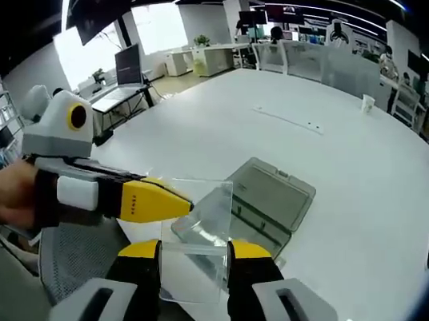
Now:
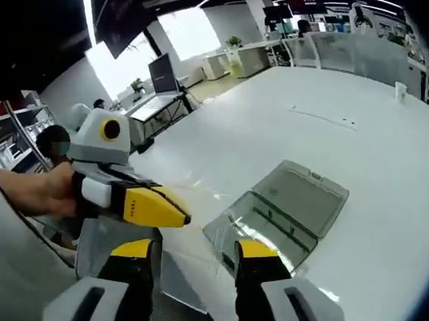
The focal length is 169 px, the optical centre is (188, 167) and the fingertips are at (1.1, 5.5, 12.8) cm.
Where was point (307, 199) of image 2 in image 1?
[276, 195]
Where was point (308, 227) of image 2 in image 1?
[280, 222]
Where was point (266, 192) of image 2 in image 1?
[235, 188]
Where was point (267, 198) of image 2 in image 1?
[236, 194]
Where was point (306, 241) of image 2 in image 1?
[278, 236]
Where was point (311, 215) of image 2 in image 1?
[281, 210]
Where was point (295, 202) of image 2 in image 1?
[264, 198]
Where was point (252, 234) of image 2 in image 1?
[222, 230]
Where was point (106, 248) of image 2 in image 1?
[67, 249]
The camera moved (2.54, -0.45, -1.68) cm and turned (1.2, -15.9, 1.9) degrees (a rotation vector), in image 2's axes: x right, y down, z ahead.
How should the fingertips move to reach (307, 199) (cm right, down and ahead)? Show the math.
Same point in image 1: (276, 195)
Lens distortion: too large to triangulate
Depth ≈ 24.8 cm
Right of the camera ≈ 21.6 cm
Down from the camera ≈ 5.9 cm
From the fingertips = (right, down, depth) − fingertips = (21.6, 5.9, 24.8) − (1.1, 5.5, 12.8) = (20.5, 0.4, 12.0) cm
Between the fingers? no
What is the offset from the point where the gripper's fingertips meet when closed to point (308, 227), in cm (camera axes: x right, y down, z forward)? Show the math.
Same point in image 1: (280, 222)
Lens distortion: too large to triangulate
Depth ≈ 20.9 cm
Right of the camera ≈ 19.3 cm
Down from the camera ≈ 9.7 cm
From the fingertips = (right, down, depth) − fingertips = (19.3, 9.7, 20.9) − (1.1, 5.5, 12.8) = (18.2, 4.2, 8.1) cm
Between the fingers? no
